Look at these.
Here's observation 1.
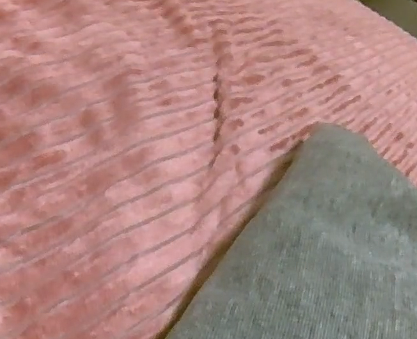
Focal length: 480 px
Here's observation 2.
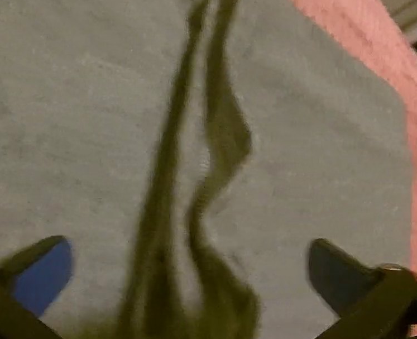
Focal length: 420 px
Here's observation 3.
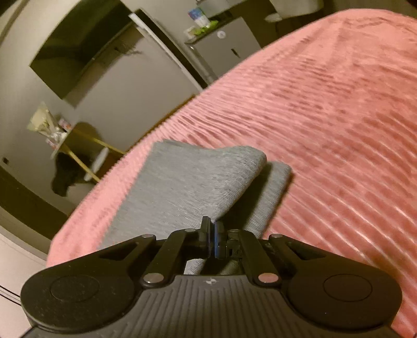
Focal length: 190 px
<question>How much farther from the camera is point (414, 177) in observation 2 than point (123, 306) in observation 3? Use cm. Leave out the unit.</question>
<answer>31.2</answer>
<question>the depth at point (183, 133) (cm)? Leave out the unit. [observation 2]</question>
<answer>19.7</answer>
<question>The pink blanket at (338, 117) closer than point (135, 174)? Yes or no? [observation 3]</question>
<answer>Yes.</answer>
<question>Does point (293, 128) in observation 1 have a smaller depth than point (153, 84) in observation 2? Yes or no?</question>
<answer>No.</answer>
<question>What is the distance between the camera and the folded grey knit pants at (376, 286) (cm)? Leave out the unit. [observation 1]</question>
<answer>20.2</answer>
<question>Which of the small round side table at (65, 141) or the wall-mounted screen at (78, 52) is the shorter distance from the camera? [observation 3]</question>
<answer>wall-mounted screen</answer>
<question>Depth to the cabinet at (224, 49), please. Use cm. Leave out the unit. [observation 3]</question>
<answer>113.4</answer>
